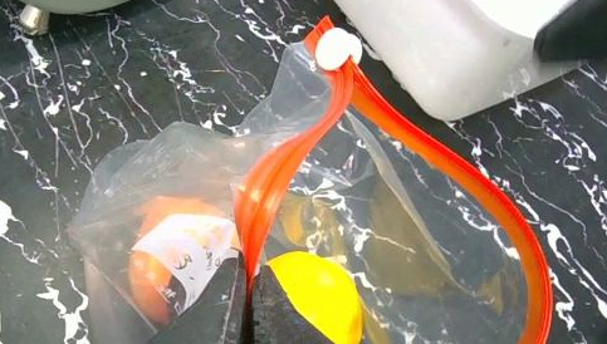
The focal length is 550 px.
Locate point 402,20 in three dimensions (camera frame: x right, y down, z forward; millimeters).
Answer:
(84, -130, 488)

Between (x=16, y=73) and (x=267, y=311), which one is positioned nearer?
(x=267, y=311)

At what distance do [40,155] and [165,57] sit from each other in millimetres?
142

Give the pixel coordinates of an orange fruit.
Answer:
(146, 274)

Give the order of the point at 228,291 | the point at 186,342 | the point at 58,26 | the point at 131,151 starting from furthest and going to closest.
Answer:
the point at 58,26
the point at 131,151
the point at 228,291
the point at 186,342

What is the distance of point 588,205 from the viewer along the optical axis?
0.53m

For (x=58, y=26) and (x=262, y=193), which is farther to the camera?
(x=58, y=26)

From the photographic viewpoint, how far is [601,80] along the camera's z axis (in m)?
0.63

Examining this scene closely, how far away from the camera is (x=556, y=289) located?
46.1 cm

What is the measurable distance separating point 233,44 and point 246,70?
32 mm

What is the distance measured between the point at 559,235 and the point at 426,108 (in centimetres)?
16.2

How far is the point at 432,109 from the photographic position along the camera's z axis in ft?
1.67

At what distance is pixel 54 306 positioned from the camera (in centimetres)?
34.2

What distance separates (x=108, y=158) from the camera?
39.8cm

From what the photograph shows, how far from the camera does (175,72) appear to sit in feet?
1.55

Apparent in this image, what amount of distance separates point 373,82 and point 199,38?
16.9 cm

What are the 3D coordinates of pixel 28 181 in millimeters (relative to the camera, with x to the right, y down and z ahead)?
(-202, 7, 382)

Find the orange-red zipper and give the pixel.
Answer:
(275, 181)

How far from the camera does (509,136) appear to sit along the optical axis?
54.5 centimetres

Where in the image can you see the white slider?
[337, 48]
